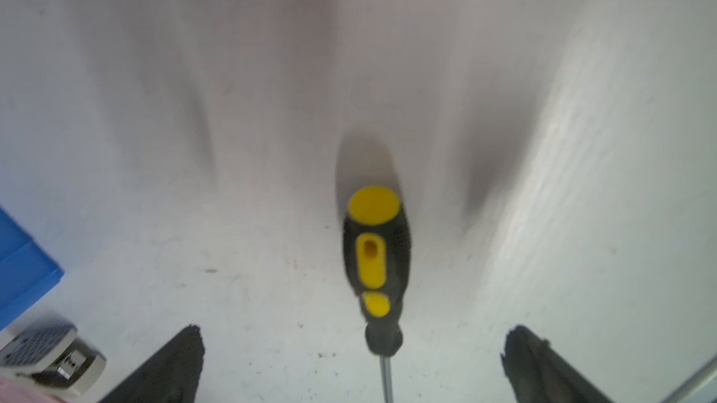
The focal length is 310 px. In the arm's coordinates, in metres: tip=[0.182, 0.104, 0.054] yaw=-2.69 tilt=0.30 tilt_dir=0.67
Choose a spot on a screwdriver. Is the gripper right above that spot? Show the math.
Screwdriver: pixel (377, 243)
Where the gripper would land: (369, 281)
Gap right in the image ≈ 0.002 m
Gap up in the image ≈ 0.017 m
Image right, in the arm's axes = (cos(yaw), sin(yaw)) = (cos(-2.69), sin(-2.69)) = (-0.900, -0.436)
Image up, in the arm's axes = (-sin(yaw), cos(yaw)) = (0.436, -0.900)
Move = gap right · image right + gap up · image up = 0.002 · (-0.900, -0.436) + 0.017 · (0.436, -0.900) = (0.006, -0.016) m
Goal = tip + move = (0.182, 0.104) + (0.006, -0.016) = (0.188, 0.088) m
Length of the move = √(0.006² + (-0.016)²) = 0.017 m
Lined up (within 0.02 m)? 0.017 < 0.02, so yes
